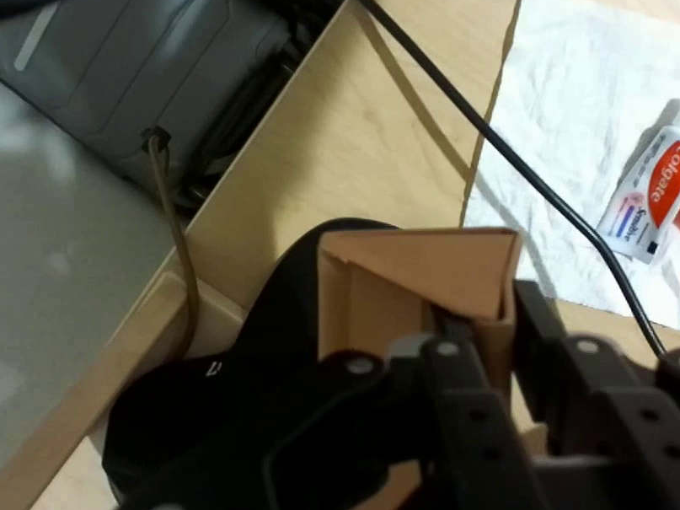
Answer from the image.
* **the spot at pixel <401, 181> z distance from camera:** 15.1 inches
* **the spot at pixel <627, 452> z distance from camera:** 3.6 inches
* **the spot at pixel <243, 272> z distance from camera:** 16.3 inches
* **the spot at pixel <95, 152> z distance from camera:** 39.1 inches
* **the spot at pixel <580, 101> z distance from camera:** 14.1 inches
